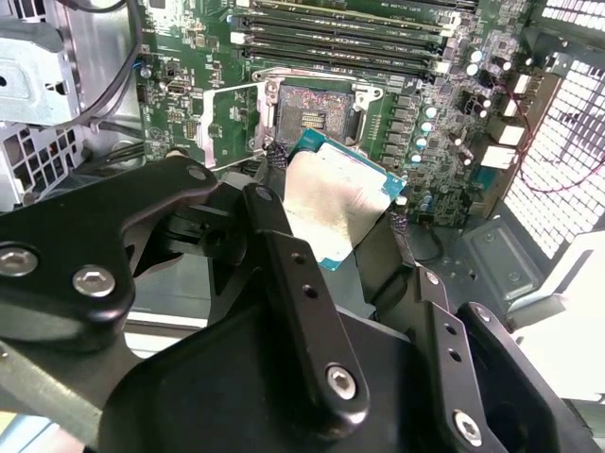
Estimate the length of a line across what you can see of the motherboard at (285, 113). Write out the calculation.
Real size ≈ 29.7 cm
Edges: (142, 113), (514, 113)
Apparent size = 514 − 142 = 372 px
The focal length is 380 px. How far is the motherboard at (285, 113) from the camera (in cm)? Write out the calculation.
Distance = focal length × real size ÷ apparent size = 380 × 29.7 ÷ 372 = 30.3 cm
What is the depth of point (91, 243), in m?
0.069
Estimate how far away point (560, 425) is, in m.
0.079
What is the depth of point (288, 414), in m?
0.061
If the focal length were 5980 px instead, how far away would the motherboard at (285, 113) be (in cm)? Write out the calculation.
Distance = focal length × real size ÷ apparent size = 5980 × 29.7 ÷ 372 = 477.4 cm
